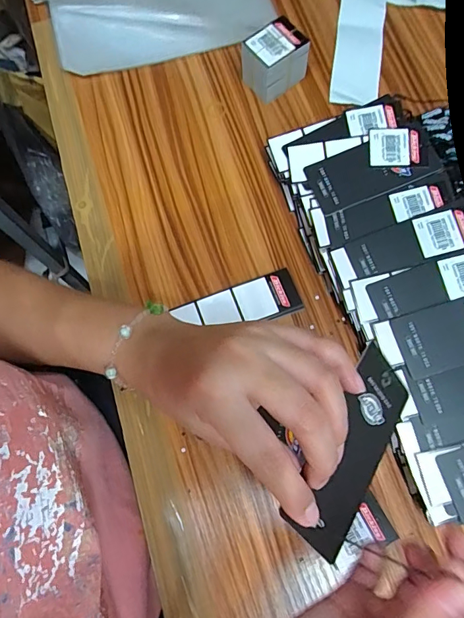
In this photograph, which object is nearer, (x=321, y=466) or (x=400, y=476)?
(x=321, y=466)

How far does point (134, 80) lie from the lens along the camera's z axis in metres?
0.431

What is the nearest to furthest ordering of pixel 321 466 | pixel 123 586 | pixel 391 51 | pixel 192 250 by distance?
1. pixel 321 466
2. pixel 123 586
3. pixel 192 250
4. pixel 391 51

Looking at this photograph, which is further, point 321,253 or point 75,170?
point 75,170

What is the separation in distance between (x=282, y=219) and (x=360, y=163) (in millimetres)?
82

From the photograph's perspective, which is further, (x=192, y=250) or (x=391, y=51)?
(x=391, y=51)

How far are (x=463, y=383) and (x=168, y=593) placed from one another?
0.270m

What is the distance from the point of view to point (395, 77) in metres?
0.435

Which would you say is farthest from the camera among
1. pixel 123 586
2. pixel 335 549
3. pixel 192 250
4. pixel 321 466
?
pixel 192 250

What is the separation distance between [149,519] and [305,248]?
261 millimetres

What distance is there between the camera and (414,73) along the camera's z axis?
0.438 meters

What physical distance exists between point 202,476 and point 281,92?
1.206ft

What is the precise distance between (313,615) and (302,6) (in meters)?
0.553

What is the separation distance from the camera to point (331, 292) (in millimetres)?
372

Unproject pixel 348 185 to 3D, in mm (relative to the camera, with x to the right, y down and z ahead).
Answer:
(101, -106, 362)

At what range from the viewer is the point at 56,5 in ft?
1.491

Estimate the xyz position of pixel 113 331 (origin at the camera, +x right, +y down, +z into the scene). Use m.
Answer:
(-0.072, 0.013, 0.255)

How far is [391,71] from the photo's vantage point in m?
0.437

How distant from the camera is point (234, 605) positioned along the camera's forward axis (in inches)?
12.19

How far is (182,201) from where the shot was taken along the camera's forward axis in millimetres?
396

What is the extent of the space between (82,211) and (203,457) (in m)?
0.247

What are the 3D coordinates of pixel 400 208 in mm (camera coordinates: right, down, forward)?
(142, -85, 355)

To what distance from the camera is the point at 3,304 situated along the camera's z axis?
0.924 ft
